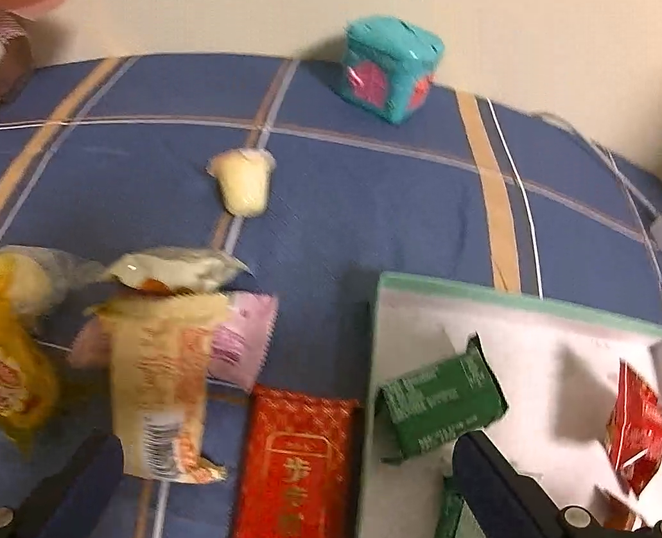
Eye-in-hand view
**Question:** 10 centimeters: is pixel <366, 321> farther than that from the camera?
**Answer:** yes

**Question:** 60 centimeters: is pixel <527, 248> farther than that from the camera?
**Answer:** no

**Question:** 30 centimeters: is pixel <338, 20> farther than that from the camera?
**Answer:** yes

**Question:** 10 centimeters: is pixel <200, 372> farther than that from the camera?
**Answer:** yes

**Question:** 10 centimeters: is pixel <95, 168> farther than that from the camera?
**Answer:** yes

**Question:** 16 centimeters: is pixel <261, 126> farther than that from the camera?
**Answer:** yes

